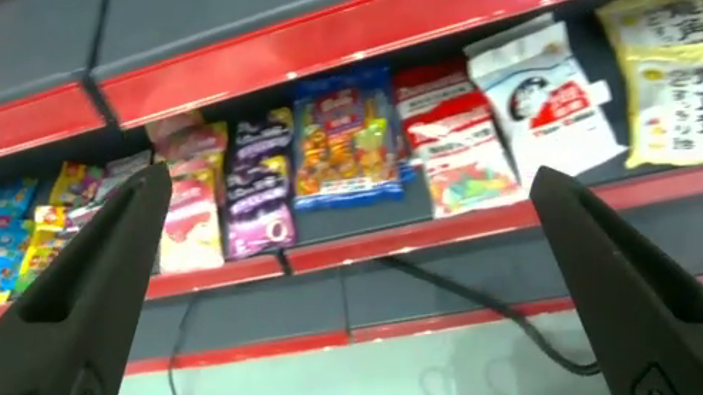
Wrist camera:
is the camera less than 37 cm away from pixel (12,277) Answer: No
